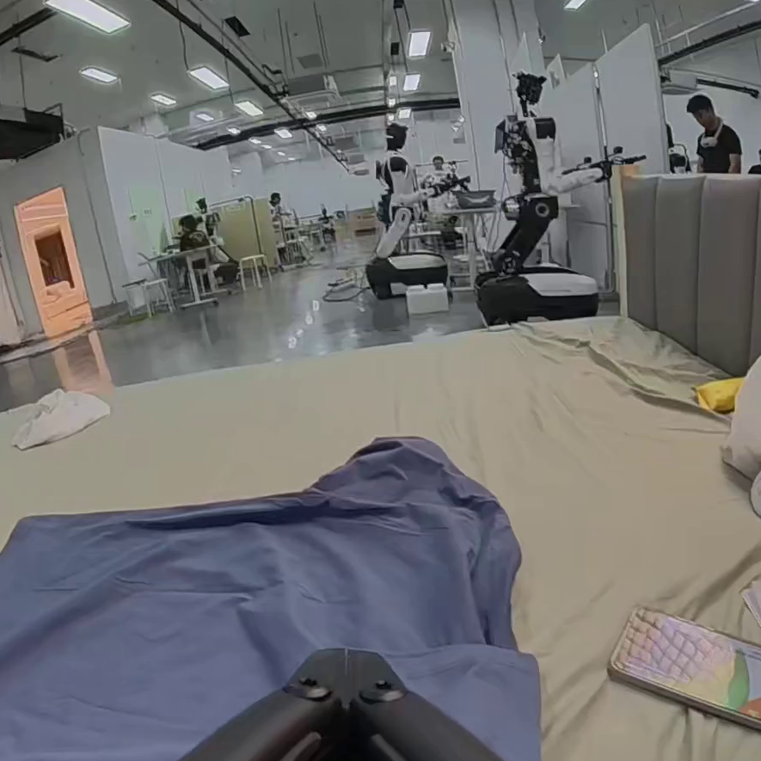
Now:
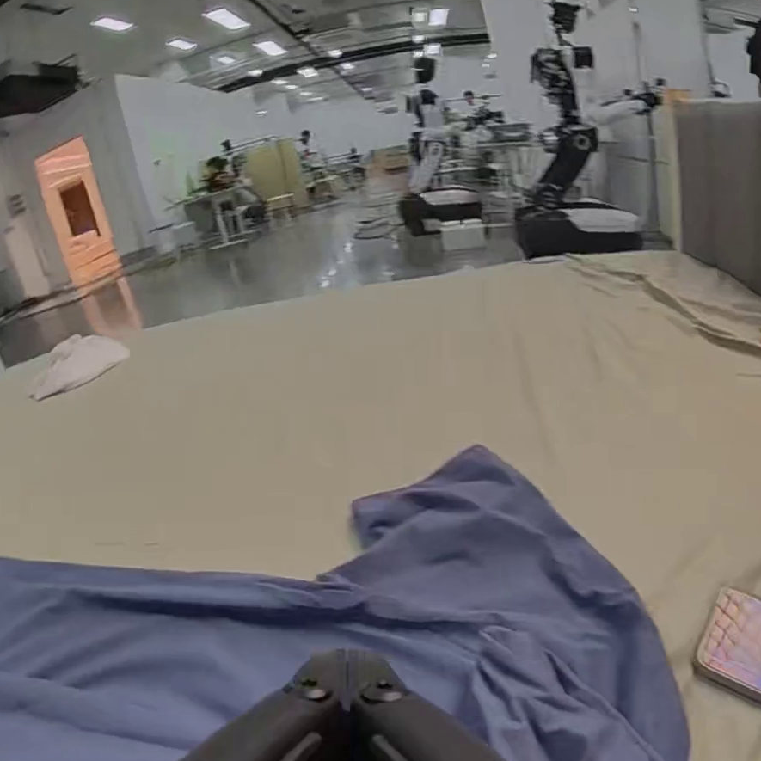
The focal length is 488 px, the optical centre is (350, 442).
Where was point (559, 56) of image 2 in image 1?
[523, 127]
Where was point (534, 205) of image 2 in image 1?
[495, 270]
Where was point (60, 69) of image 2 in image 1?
[46, 117]
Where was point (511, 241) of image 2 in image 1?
[472, 304]
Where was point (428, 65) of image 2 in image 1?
[399, 132]
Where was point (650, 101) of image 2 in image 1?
[608, 170]
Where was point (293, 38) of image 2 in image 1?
[271, 99]
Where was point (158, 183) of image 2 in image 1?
[134, 238]
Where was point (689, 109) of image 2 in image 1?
[636, 184]
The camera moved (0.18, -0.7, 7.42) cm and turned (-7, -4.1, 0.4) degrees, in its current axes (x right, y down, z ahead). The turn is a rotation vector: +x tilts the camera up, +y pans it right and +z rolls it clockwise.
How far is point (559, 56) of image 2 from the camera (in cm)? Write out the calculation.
In image 1: (523, 127)
Lens distortion: too large to triangulate
Depth ≈ 179.1 cm
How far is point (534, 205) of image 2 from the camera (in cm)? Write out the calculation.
In image 1: (495, 270)
Lens distortion: too large to triangulate
Depth ≈ 236.3 cm
